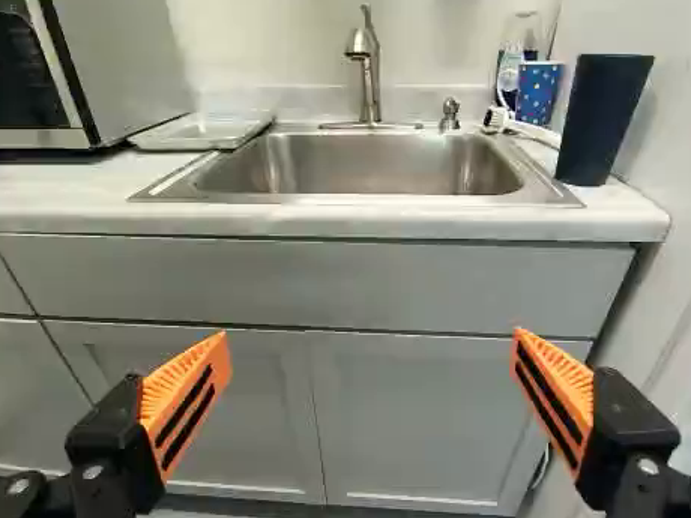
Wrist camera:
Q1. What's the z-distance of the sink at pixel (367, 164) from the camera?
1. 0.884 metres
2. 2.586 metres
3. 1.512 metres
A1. 1. 0.884 metres

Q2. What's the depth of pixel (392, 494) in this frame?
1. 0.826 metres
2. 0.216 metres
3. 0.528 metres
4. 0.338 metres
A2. 1. 0.826 metres

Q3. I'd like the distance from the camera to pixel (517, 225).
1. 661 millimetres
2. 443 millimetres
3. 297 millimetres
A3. 2. 443 millimetres

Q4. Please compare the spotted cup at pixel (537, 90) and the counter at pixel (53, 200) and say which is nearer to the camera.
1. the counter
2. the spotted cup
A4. 1. the counter

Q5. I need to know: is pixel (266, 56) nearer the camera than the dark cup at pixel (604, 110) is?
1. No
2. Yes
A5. 1. No

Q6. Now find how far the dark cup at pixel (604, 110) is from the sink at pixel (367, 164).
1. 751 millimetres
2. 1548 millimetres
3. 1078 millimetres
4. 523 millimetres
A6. 4. 523 millimetres

